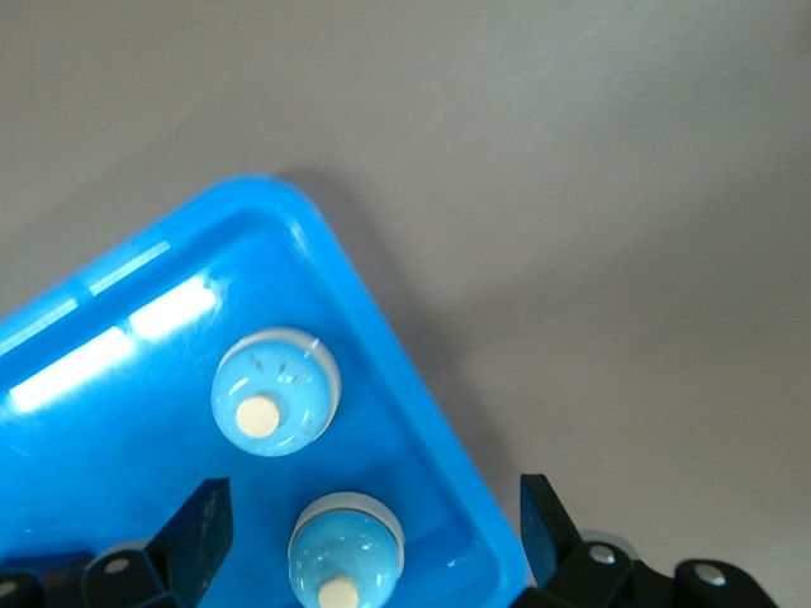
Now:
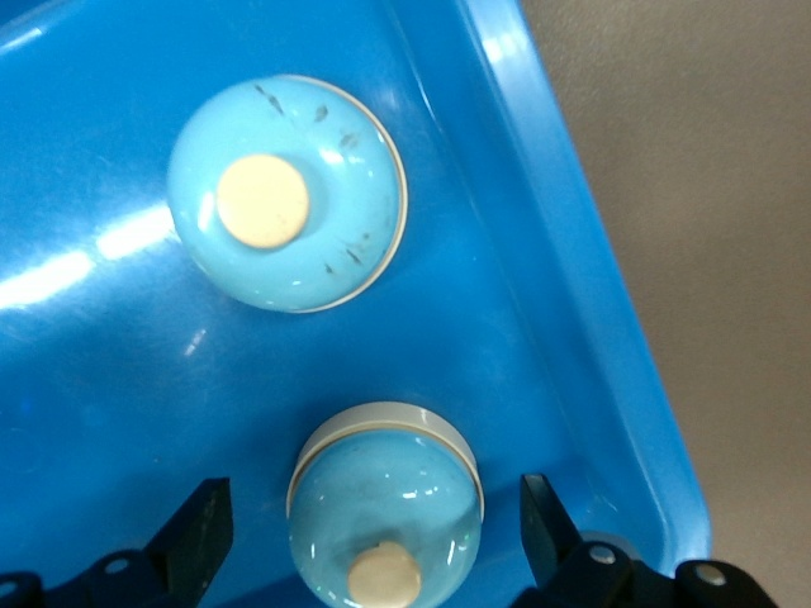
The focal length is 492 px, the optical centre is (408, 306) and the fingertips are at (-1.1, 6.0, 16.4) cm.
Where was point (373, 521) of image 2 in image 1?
[332, 564]
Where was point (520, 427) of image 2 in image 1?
[425, 501]
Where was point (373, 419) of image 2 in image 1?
[334, 504]
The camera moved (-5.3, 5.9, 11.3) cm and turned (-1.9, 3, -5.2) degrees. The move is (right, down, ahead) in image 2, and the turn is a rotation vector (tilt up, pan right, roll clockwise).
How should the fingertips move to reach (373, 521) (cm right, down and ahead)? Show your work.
Match in image 1: (332, 564)
Lens distortion: small
Corrected for the turn = (332, 564) rotated by (1.9, -3, 5.2) degrees = (285, 537)
Disparity in x = 285 - 373 = -88 px
Pixels from centre = 285 - 408 = -123 px
Depth = (focal length * move right - pixels from centre * move ahead) / disparity = (492 * (-5.3) - (-123) * 11.3) / (-88) = (-2607.6 - (-1389.9)) / (-88) = -1217.7 / (-88) = 13.8 cm
Right of the camera = (x - centre x) * depth / focal length = (373 - 408) * 13.8 / 492 = -1.0 cm
Down from the camera = (y - centre y) * depth / focal length = (521 - 306) * 13.8 / 492 = 6.0 cm
Offset = (right, down, depth) - fingertips = (-1.0, 6.0, 13.8) - (-1.1, 6.0, 16.4) = (0.1, 0.0, -2.6) cm
Would the fingertips close on that exact spot? yes
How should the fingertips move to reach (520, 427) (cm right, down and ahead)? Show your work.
Match in image 1: (425, 501)
Lens distortion: small
Corrected for the turn = (425, 501) rotated by (1.9, -3, 5.2) degrees = (382, 482)
Disparity in x = 382 - 520 = -138 px
Pixels from centre = 382 - 408 = -26 px
Depth = (focal length * move right - pixels from centre * move ahead) / disparity = (492 * (-5.3) - (-26) * 11.3) / (-138) = (-2607.6 - (-293.8)) / (-138) = -2313.8 / (-138) = 16.8 cm
Right of the camera = (x - centre x) * depth / focal length = (520 - 408) * 16.8 / 492 = 3.8 cm
Down from the camera = (y - centre y) * depth / focal length = (427 - 306) * 16.8 / 492 = 4.1 cm
Offset = (right, down, depth) - fingertips = (3.8, 4.1, 16.8) - (-1.1, 6.0, 16.4) = (4.9, -1.9, 0.4) cm
Would the fingertips close on that exact spot? maybe
